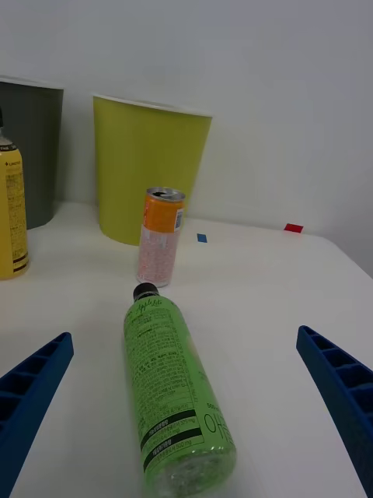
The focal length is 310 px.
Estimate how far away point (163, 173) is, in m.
0.480
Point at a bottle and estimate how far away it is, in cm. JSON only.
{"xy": [183, 436], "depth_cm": 19.2}
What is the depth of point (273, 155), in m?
0.650
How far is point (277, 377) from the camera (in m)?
0.332
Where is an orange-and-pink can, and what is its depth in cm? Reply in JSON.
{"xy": [161, 227], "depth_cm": 39.2}
